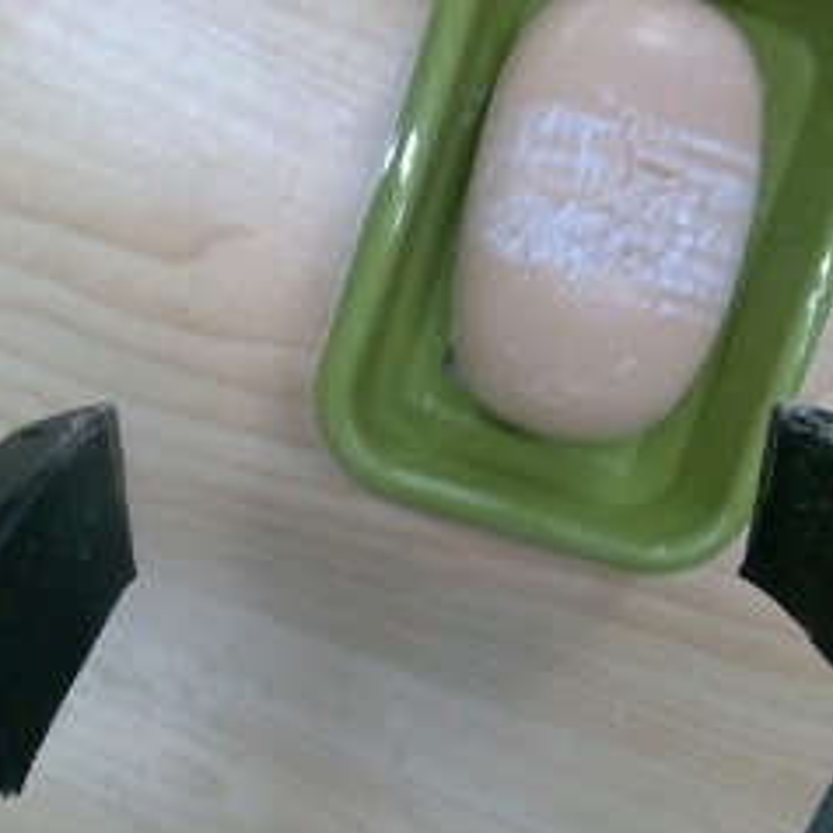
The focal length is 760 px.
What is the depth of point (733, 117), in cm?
14.3
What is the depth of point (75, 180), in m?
0.174
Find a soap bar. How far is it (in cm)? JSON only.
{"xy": [610, 225], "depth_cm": 14.3}
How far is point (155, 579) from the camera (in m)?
0.188
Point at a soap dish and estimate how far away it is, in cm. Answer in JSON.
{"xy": [428, 449], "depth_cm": 16.1}
